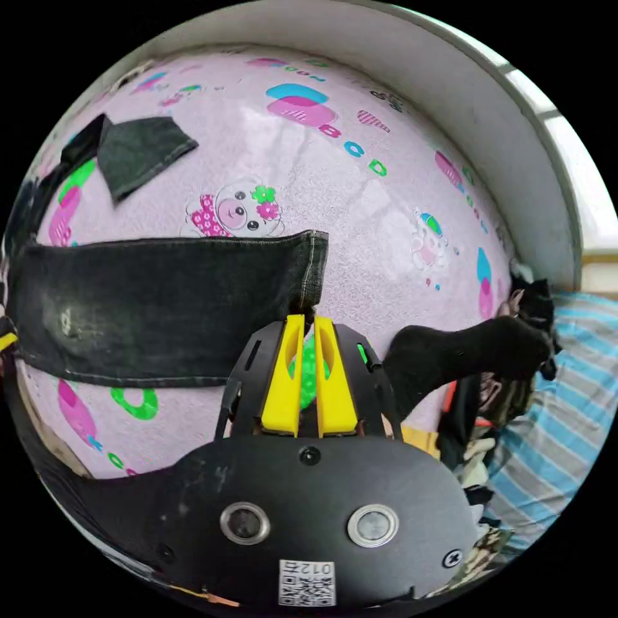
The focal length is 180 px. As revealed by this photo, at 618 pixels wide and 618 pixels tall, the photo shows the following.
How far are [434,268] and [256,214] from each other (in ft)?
1.917

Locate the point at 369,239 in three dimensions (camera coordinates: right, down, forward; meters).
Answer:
(0.156, -0.210, 0.455)

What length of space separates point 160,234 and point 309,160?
0.431m

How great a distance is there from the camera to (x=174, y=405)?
12.91 inches

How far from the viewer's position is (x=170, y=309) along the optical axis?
30.3 centimetres

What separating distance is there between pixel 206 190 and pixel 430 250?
70.1cm

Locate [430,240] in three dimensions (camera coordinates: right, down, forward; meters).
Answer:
(0.427, -0.274, 0.535)

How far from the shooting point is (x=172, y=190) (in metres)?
0.297

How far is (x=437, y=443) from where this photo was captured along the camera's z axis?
23.58 inches

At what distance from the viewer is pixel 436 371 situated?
32.9 centimetres

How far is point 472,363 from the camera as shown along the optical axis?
273 millimetres

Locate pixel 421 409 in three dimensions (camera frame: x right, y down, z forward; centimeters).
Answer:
(43.0, 35.7, 57.9)

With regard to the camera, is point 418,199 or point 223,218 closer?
point 223,218

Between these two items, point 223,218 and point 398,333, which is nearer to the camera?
point 223,218

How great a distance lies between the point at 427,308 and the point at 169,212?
775 millimetres

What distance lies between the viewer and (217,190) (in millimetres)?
333

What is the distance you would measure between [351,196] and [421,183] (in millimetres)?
400

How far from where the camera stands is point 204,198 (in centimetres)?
32.5

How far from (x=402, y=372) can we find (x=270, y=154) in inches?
25.27

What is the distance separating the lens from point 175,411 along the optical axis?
0.328 metres

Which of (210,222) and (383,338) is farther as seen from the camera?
(383,338)
